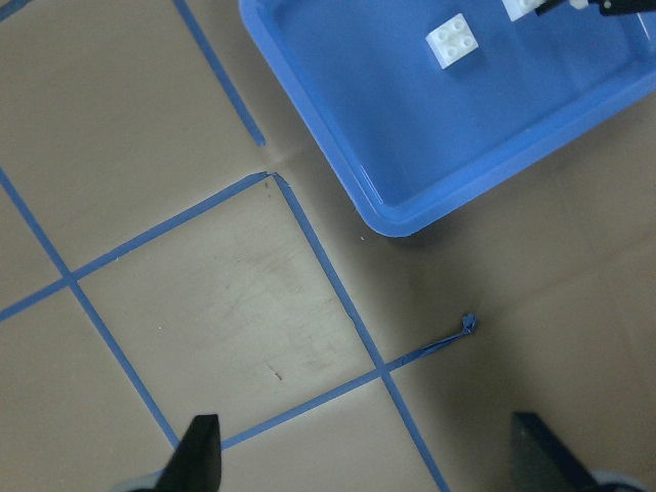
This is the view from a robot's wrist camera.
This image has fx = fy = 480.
Prompt: To get the tool pointing straight at the rectangular blue plastic tray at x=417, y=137, which way do I go and by how much in millimeters?
Response: 68 mm to the right, then 129 mm up

Prompt: Before approaching the block at x=452, y=41, how far must I move horizontally and vertically to be lined up in millimeters?
Response: 93 mm to the right, then 209 mm up

Prompt: How far forward, along the gripper's axis, is the rectangular blue plastic tray from the tips of the jaws in millimeters?
Response: Around 312 mm

